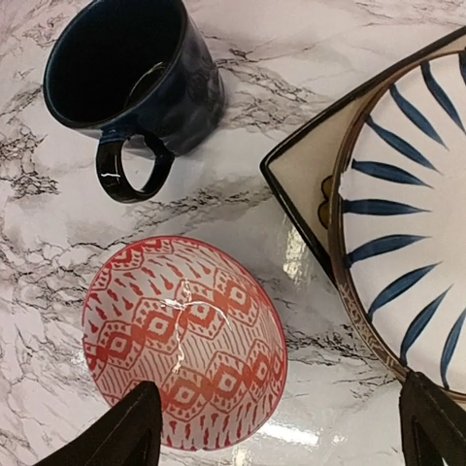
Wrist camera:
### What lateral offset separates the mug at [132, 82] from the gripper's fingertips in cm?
It comes to 10.3 centimetres to the left.

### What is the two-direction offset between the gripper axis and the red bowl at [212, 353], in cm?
Go 4.0 centimetres to the left and 7.0 centimetres down.

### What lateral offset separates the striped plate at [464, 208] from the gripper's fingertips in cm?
It comes to 10.4 centimetres to the right.

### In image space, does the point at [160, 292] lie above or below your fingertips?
The point at [160, 292] appears above the fingertips in the camera image.

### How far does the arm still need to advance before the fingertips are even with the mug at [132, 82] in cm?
17.6 centimetres more.

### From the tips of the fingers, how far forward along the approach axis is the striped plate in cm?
Roughly 9.1 centimetres.

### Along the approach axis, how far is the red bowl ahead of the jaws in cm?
8.4 centimetres.

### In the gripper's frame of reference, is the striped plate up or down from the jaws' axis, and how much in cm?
Moving 2.7 centimetres up aligns it.

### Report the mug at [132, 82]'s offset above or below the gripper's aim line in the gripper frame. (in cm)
9.2 centimetres up in the wrist view.

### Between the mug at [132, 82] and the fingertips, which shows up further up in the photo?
The mug at [132, 82] is further up in the photo.

